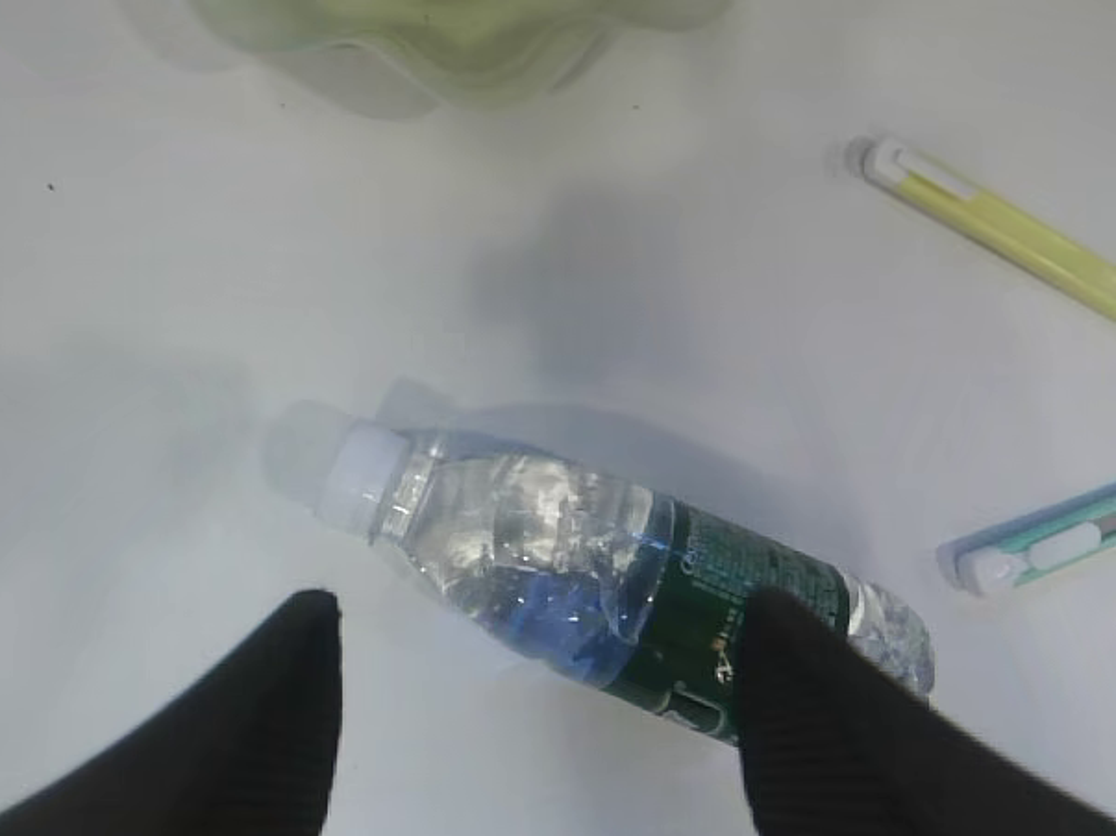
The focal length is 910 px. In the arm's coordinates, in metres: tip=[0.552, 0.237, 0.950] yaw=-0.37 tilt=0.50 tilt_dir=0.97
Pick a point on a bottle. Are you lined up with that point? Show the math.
Bottle: at (591, 572)
Spot straight below the gripper: (473, 584)
Gap right in the picture ≈ 0.032 m
Gap up in the picture ≈ 0.004 m
Picture right, in the arm's axes = (cos(yaw), sin(yaw)) = (cos(-0.37), sin(-0.37)) = (0.932, -0.362)
Picture up, in the arm's axes = (-sin(yaw), cos(yaw)) = (0.362, 0.932)
Move = gap right × picture right + gap up × picture up = 0.032 × (0.932, -0.362) + 0.004 × (0.362, 0.932) = (0.031, -0.008) m
Goal = tip + move = (0.552, 0.237) + (0.031, -0.008) = (0.583, 0.229) m
Length of the move = √(0.031² + (-0.008)²) = 0.032 m
Lined up (within 0.02 m)? 0.032 ≥ 0.02, so no
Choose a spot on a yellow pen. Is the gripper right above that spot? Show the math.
Yellow pen: at (896, 167)
Spot straight below the gripper: (473, 584)
Gap right in the picture ≈ 0.148 m
Gap up in the picture ≈ 0.140 m
Picture right, in the arm's axes = (cos(yaw), sin(yaw)) = (cos(-0.37), sin(-0.37)) = (0.932, -0.362)
Picture up, in the arm's axes = (-sin(yaw), cos(yaw)) = (0.362, 0.932)
Move = gap right × picture right + gap up × picture up = 0.148 × (0.932, -0.362) + 0.140 × (0.362, 0.932) = (0.189, 0.077) m
Goal = tip + move = (0.552, 0.237) + (0.189, 0.077) = (0.741, 0.314) m
Length of the move = √(0.189² + 0.077²) = 0.204 m
Lined up (within 0.02 m)? 0.204 ≥ 0.02, so no
